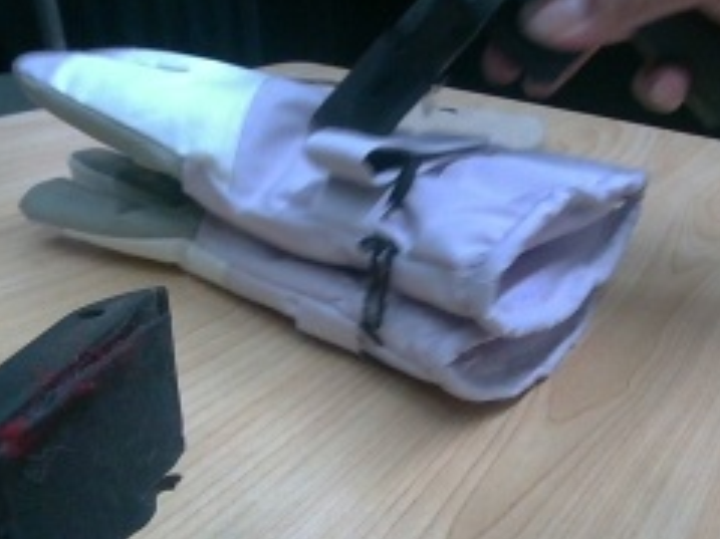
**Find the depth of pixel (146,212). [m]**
About 0.284 m.

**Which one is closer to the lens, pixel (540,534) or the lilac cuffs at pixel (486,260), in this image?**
Pixel (540,534) is nearer.

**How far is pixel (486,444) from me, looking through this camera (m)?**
Around 0.189 m.

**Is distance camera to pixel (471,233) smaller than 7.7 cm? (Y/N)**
N

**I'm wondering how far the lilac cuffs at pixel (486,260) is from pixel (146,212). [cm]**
Looks like 16.3 cm.

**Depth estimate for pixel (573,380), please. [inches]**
About 8.5 in.

